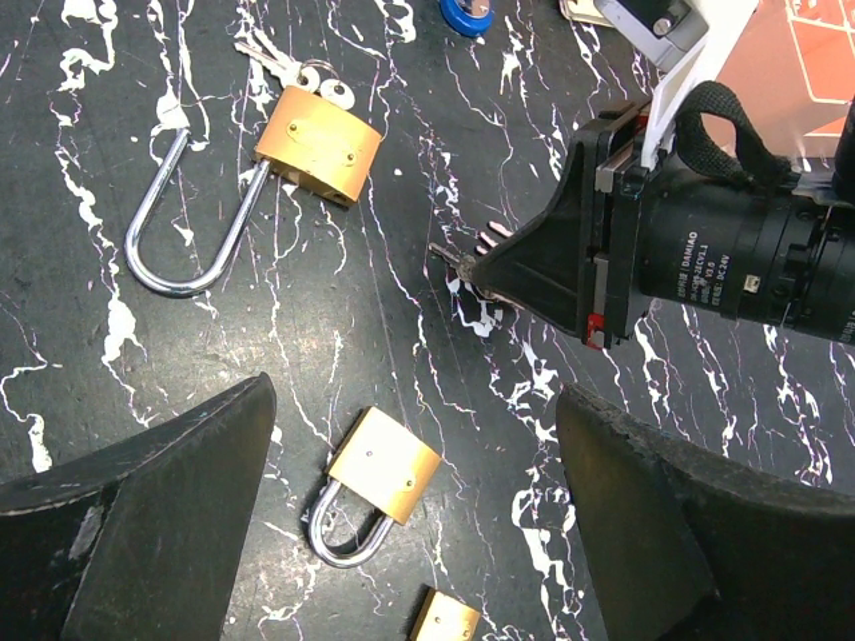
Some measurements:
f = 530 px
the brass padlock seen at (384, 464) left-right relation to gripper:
Left.
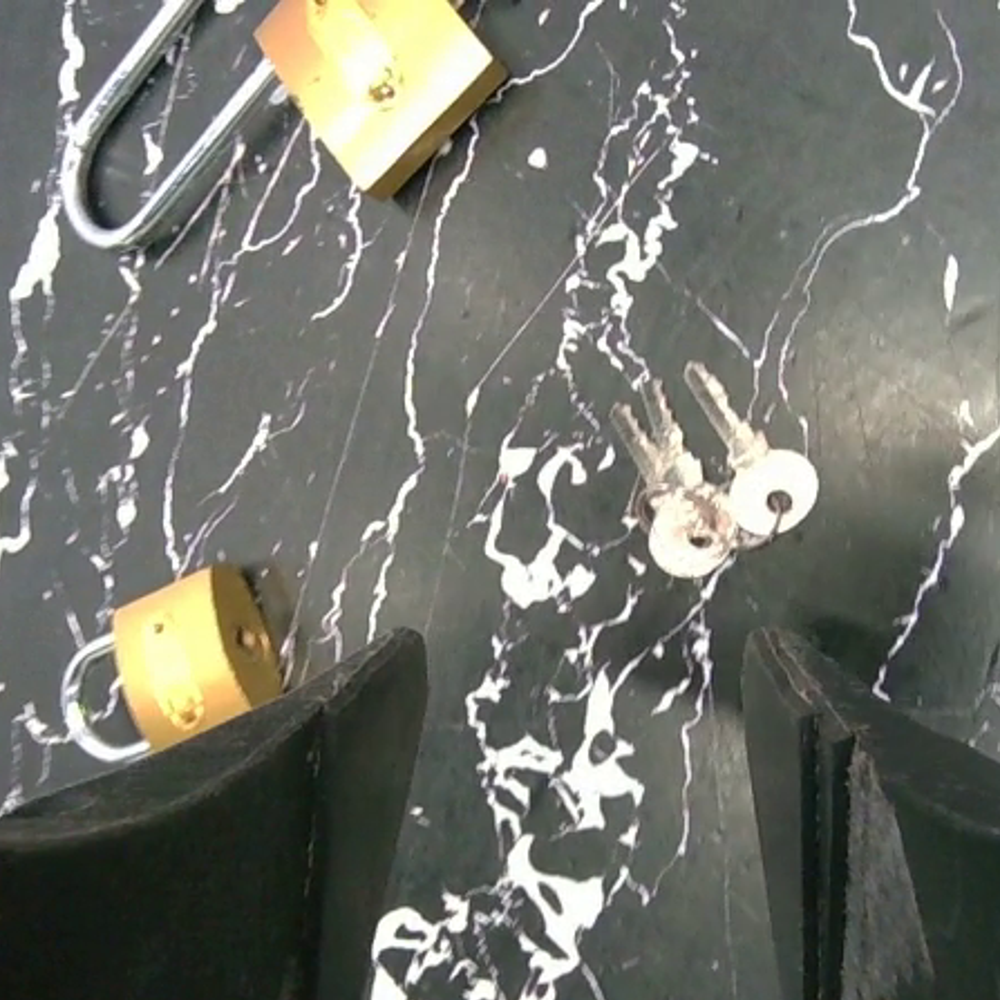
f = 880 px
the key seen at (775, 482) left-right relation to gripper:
Right.
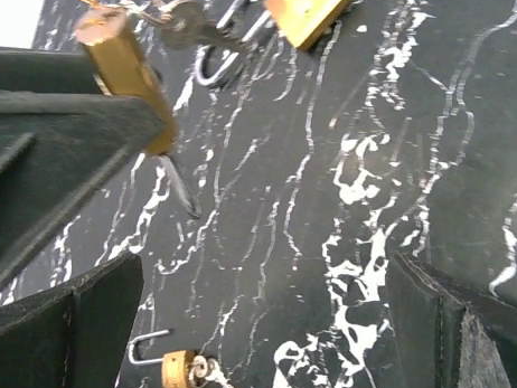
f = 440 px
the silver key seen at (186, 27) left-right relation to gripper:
Left.
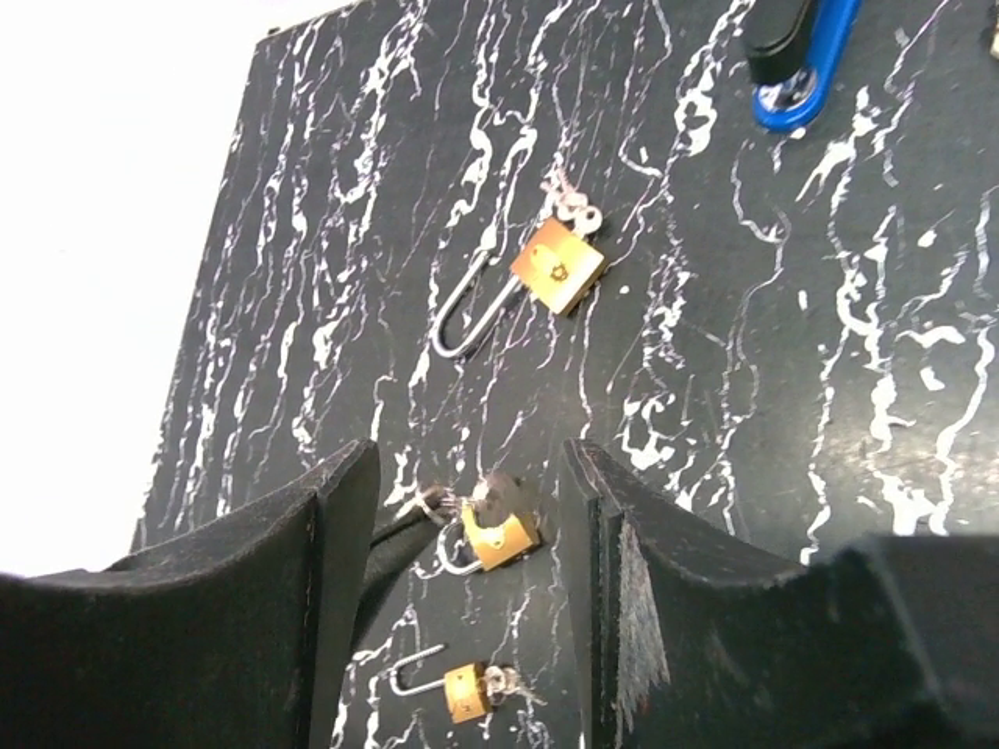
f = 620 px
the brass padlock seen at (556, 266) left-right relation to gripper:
Right.
